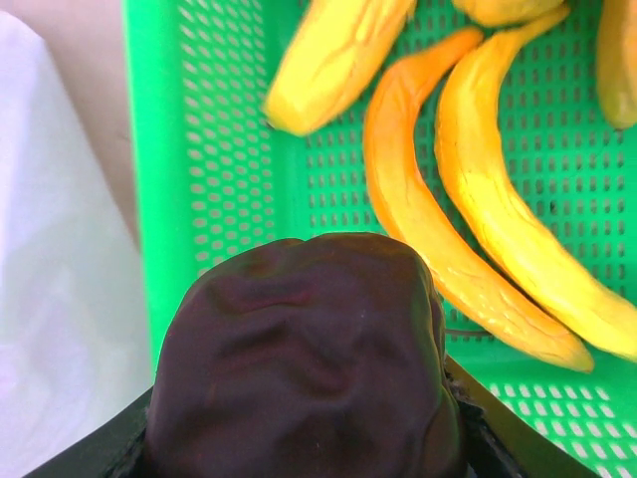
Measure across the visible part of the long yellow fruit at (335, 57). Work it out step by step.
Real span ≈ 4.3 cm
Edges: (296, 33), (370, 79)
Span in pixels = √((370 - 296)² + (79 - 33)²) = 87 px
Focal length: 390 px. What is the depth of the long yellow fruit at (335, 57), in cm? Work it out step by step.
Distance = focal length × real span / span in pixels = 390 × 4.3 / 87 = 19.3 cm
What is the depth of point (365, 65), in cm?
19.4
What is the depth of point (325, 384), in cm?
6.2
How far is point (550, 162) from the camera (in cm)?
20.5
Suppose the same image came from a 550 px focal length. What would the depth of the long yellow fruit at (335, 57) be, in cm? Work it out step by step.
Distance = focal length × real span / span in pixels = 550 × 4.3 / 87 = 27.2 cm
